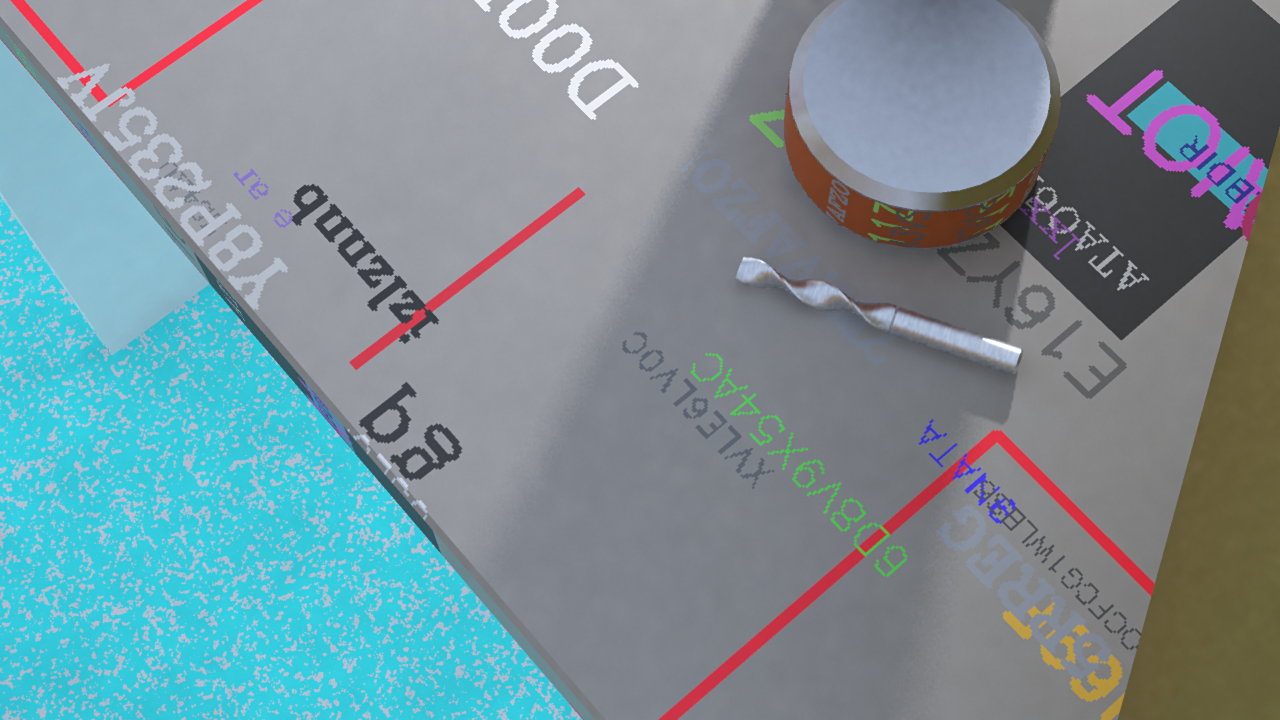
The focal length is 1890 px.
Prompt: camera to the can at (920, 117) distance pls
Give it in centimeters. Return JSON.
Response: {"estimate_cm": 58.5}

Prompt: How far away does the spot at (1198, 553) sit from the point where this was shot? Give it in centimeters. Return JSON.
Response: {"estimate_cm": 50.9}

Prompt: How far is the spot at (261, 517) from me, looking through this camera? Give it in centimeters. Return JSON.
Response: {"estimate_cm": 139.3}

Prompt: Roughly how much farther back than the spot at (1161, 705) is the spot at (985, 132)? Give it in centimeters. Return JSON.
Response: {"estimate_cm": 9.5}

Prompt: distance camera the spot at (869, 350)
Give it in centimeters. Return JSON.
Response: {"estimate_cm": 59.4}

